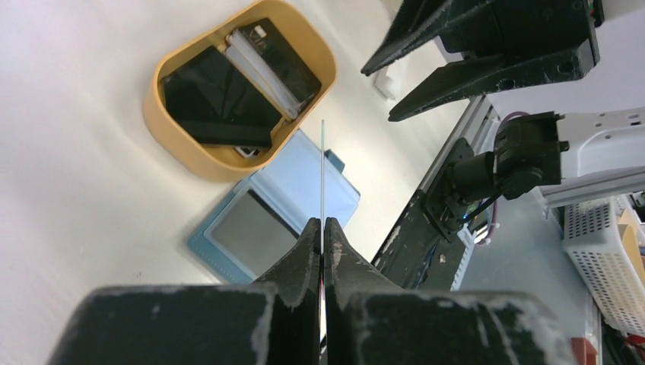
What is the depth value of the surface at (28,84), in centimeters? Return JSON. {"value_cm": 20.3}
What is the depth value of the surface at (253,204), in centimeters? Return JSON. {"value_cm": 27.1}
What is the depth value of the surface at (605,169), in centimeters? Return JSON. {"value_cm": 36.2}
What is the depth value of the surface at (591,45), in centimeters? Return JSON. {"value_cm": 19.1}
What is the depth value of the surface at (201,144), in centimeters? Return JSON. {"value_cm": 25.1}
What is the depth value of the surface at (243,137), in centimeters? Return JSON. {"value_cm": 27.0}
